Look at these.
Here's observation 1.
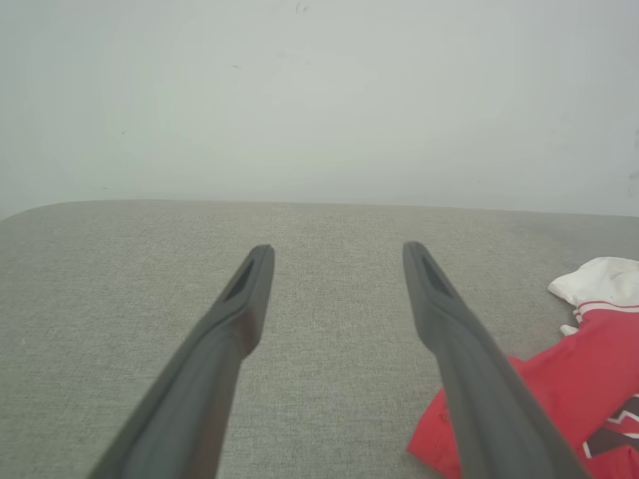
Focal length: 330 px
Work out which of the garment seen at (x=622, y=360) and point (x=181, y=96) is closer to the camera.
The garment seen at (x=622, y=360).
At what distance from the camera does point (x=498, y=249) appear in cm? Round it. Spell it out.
Thirty-eight centimetres.
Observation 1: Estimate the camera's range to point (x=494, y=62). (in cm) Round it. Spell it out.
Fifty-four centimetres.
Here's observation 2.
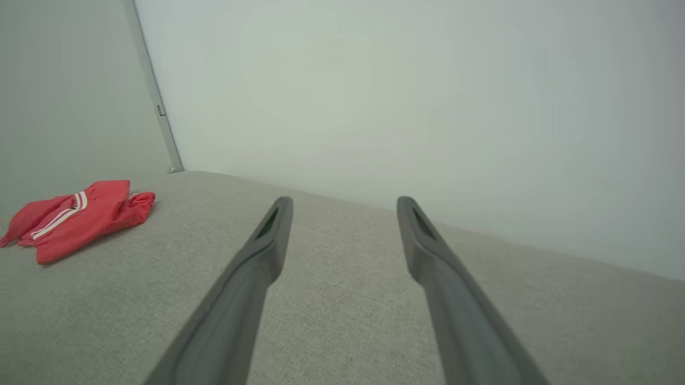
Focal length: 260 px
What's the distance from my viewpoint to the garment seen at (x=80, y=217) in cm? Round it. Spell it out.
Thirty-nine centimetres.
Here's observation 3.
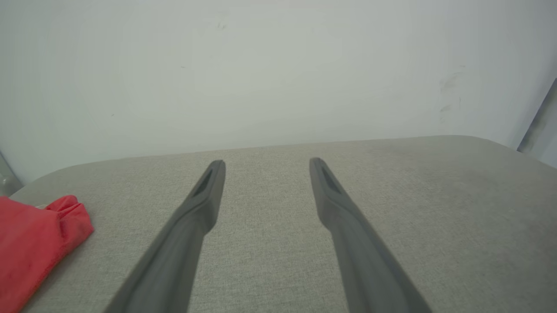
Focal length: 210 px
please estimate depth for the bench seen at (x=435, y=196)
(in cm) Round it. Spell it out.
Thirty-two centimetres.
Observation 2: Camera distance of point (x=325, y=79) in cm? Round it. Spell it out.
Sixty-one centimetres.
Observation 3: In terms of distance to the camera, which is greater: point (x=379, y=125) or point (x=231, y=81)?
Point (x=379, y=125).
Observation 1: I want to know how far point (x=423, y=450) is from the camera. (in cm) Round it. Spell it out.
Eighteen centimetres.
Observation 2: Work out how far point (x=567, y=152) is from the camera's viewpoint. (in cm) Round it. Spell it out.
Forty-seven centimetres.
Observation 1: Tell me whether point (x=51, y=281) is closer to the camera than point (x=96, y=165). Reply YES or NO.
YES.
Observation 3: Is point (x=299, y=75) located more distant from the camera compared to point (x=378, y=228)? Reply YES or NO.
YES.
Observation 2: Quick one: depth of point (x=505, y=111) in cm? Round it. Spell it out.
Forty-nine centimetres.
